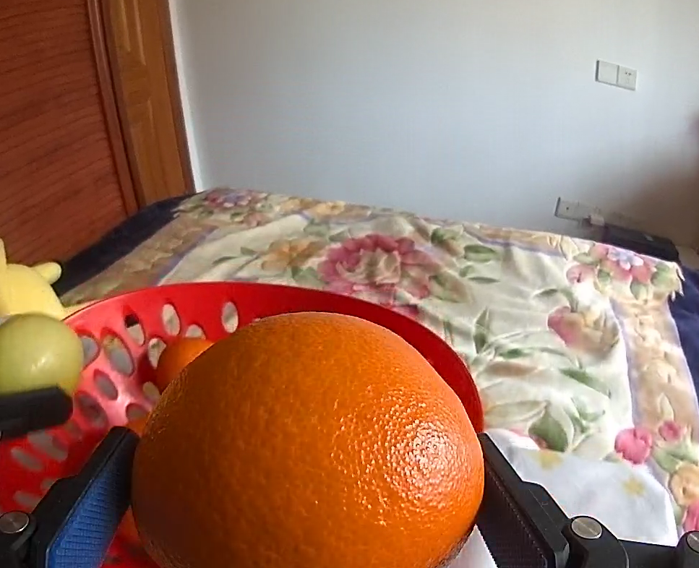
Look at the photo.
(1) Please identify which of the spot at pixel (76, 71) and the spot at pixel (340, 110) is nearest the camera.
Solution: the spot at pixel (76, 71)
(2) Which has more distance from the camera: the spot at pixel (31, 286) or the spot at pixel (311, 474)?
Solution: the spot at pixel (31, 286)
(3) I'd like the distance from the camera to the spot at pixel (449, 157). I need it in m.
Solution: around 1.78 m
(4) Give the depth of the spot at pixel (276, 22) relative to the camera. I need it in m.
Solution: around 1.65 m
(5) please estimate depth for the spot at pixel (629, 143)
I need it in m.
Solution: around 1.47 m
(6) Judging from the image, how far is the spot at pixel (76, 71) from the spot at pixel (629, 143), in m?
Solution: around 1.88 m
